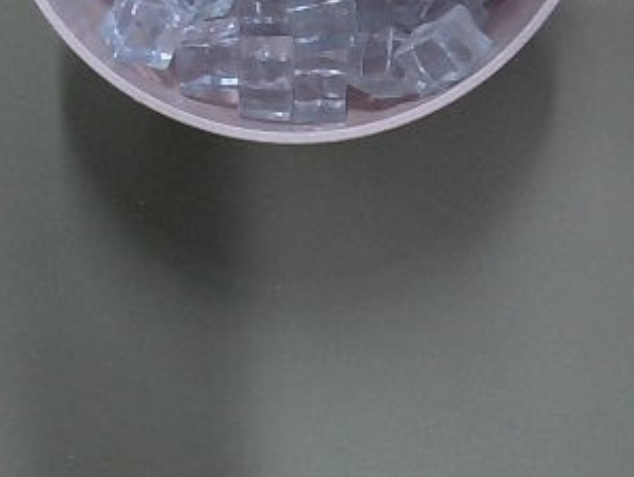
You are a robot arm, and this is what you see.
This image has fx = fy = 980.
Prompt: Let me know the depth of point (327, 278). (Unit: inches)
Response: Point (327, 278) is at a depth of 15.8 inches.

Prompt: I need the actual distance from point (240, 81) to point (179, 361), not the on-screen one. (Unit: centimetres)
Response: Measured in 3D, the distance from point (240, 81) to point (179, 361) is 12.1 centimetres.

